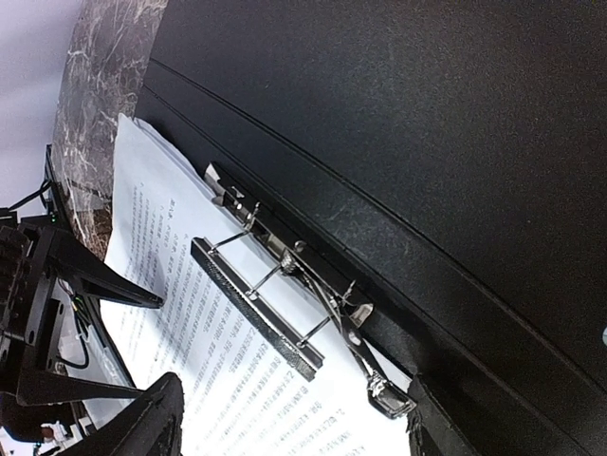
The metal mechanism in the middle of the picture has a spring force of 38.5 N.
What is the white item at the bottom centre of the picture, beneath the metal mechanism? Printed sheets of paper
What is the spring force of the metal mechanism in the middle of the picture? 38.5 N
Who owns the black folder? I can't tell from the photo who owns it.
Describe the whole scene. A black folder lies open at an angle, with a metal clip mechanism over white sheets covered in printed text. Black gripper fingers reach in from the left, and more dark gripper parts show at the bottom edge. A grey marbled surface is visible at the upper left.
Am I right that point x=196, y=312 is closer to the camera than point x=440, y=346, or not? No
